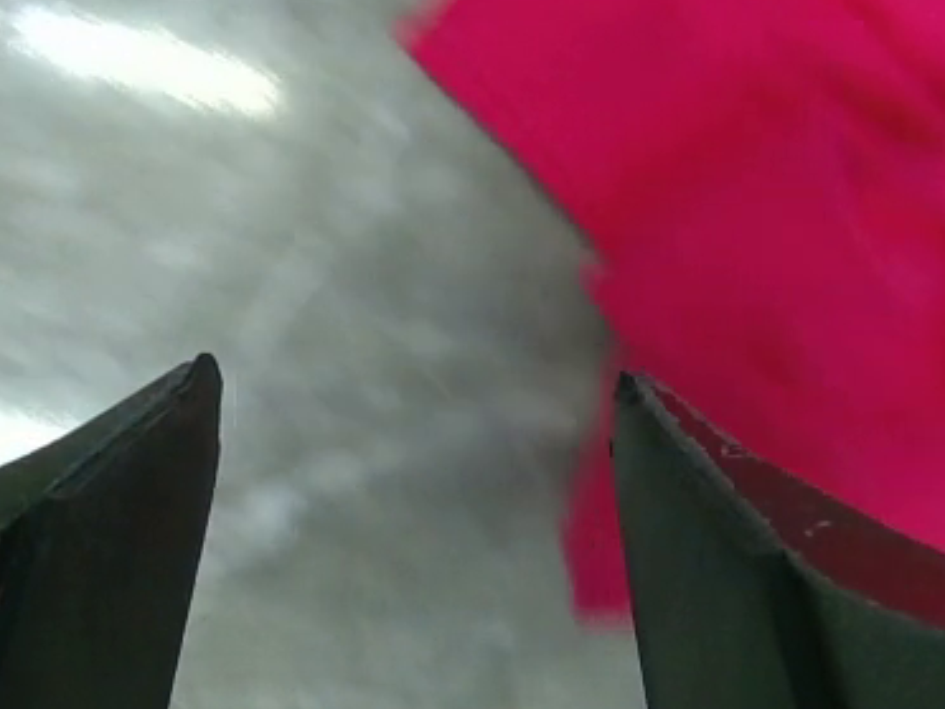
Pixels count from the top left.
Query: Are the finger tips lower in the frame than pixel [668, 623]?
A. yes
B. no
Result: B. no
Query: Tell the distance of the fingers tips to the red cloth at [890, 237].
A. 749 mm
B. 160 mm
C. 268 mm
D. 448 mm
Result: B. 160 mm
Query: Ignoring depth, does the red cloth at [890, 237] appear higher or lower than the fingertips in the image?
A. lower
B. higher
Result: B. higher
